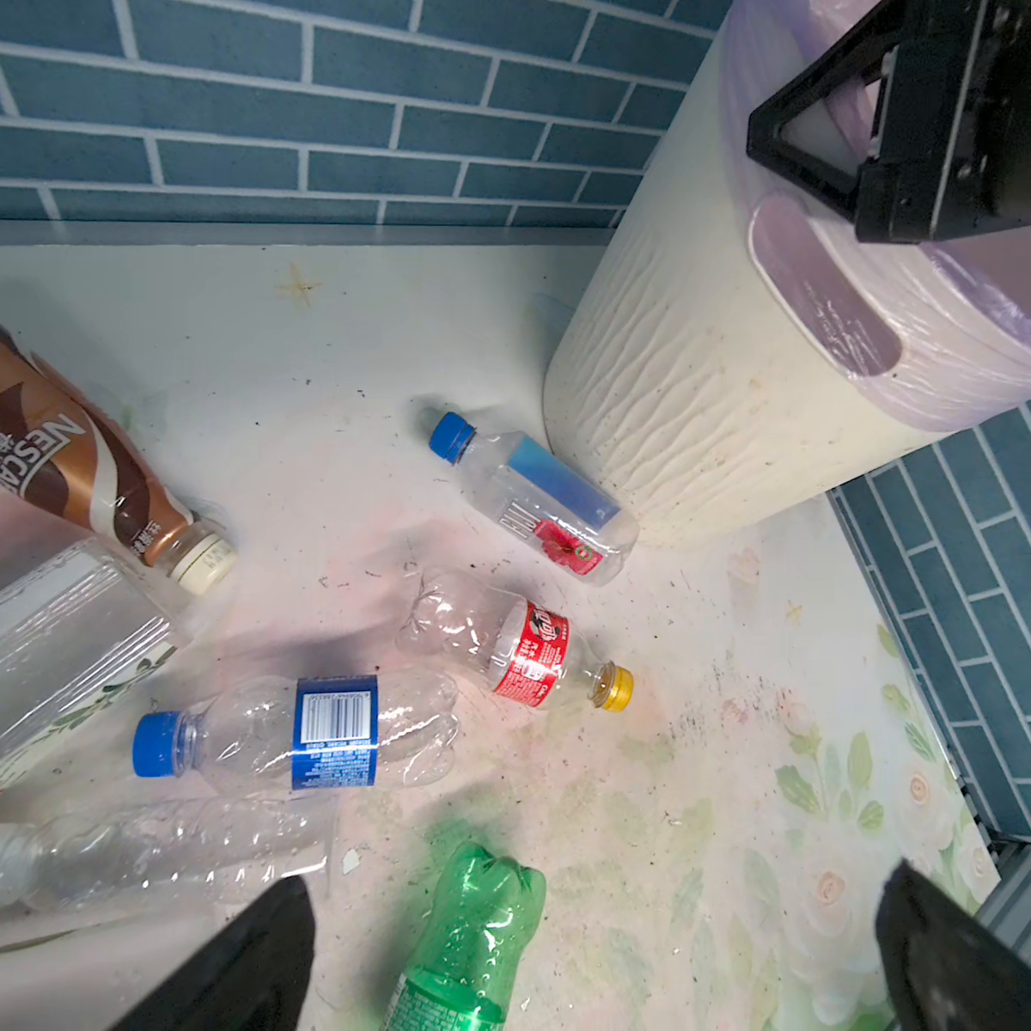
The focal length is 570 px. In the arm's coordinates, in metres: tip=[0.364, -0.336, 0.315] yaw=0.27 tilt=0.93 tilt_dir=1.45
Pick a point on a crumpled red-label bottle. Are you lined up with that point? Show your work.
Crumpled red-label bottle: pixel (521, 651)
Spot straight below the gripper: (355, 831)
Error right in the picture ≈ 0.077 m
Error up in the picture ≈ 0.096 m
Picture right, in the arm's axes = (cos(yaw), sin(yaw)) = (cos(0.27), sin(0.27)) = (0.964, 0.267)
Picture up, in the arm's axes = (-sin(yaw), cos(yaw)) = (-0.267, 0.964)
Move = error right * picture right + error up * picture up = 0.077 * (0.964, 0.267) + 0.096 * (-0.267, 0.964) = (0.049, 0.113) m
Goal = tip + move = (0.364, -0.336) + (0.049, 0.113) = (0.413, -0.223) m
Distance to move = sqrt(0.049^2 + 0.113^2) = 0.123 m
Lined up (within 0.02 m)? 0.123 >= 0.02, so no
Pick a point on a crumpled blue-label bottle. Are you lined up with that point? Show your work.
Crumpled blue-label bottle: pixel (308, 731)
Spot straight below the gripper: (355, 831)
Error right in the picture ≈ -0.037 m
Error up in the picture ≈ 0.047 m
Picture right, in the arm's axes = (cos(yaw), sin(yaw)) = (cos(0.27), sin(0.27)) = (0.964, 0.267)
Picture up, in the arm's axes = (-sin(yaw), cos(yaw)) = (-0.267, 0.964)
Move = error right * picture right + error up * picture up = -0.037 * (0.964, 0.267) + 0.047 * (-0.267, 0.964) = (-0.048, 0.035) m
Goal = tip + move = (0.364, -0.336) + (-0.048, 0.035) = (0.316, -0.301) m
Distance to move = sqrt((-0.048)^2 + 0.035^2) = 0.059 m
Lined up (within 0.02 m)? 0.059 >= 0.02, so no
